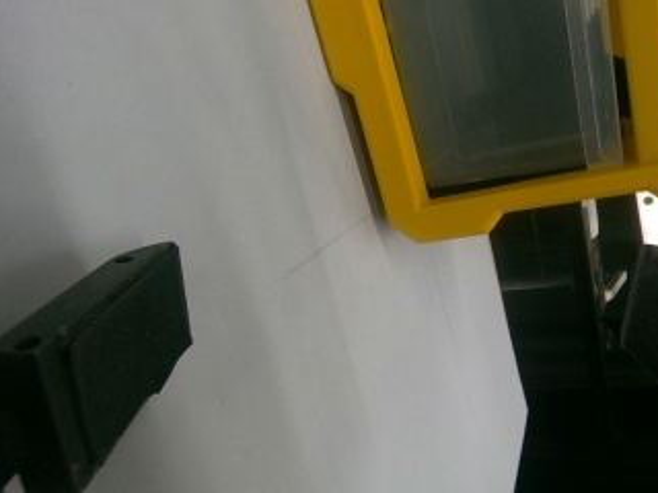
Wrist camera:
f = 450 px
How long would a straight line from the spot at (622,144) to the spot at (311,159) be, in m? Just the number. 0.114
Which sits in front relative to the camera, the spot at (258,393) or the spot at (307,200)? spot at (258,393)
how about the spot at (525,31), is it farther than 0.07 metres from the camera
Write 1 for yes and 0 for no. 1
Is distance camera to the spot at (607,288) smaller than 0.9 metres? Write 1 for yes and 0 for no. 0
